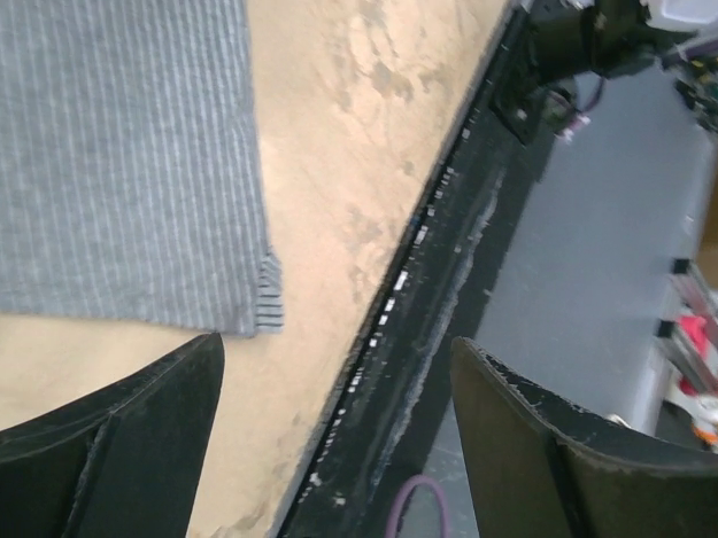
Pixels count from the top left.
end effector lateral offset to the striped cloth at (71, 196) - 6 inches left
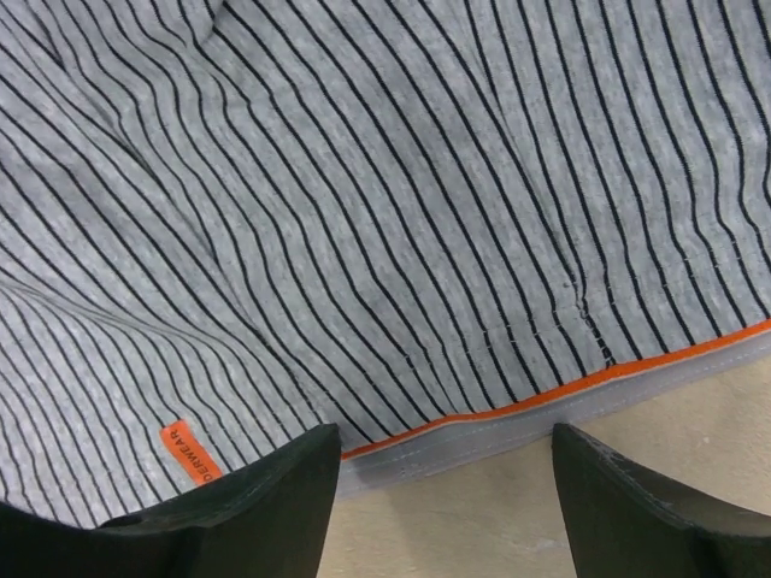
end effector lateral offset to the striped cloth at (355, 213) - 1 inch left
